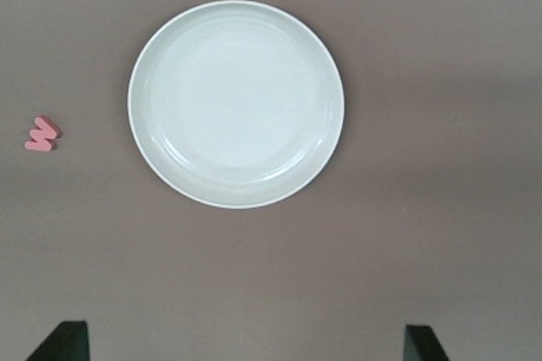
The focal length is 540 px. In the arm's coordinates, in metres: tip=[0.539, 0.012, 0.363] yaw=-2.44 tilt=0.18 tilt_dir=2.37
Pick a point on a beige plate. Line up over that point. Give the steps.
Beige plate: at (237, 104)
Where the gripper would land: (264, 93)
Error right in the image ~ -0.027 m
Error up in the image ~ -0.010 m
Image right, in the arm's axes = (cos(yaw), sin(yaw)) = (cos(-2.44), sin(-2.44)) = (-0.764, -0.645)
Image up, in the arm's axes = (-sin(yaw), cos(yaw)) = (0.645, -0.764)
Move = error right * image right + error up * image up = -0.027 * (-0.764, -0.645) + (-0.010) * (0.645, -0.764) = (0.014, 0.025) m
New position = tip + move = (0.539, 0.012) + (0.014, 0.025) = (0.553, 0.037) m
Distance to move = sqrt(0.014**2 + 0.025**2) = 0.029 m
Lined up before the move (within 0.02 m)? 0.029 >= 0.02, so no
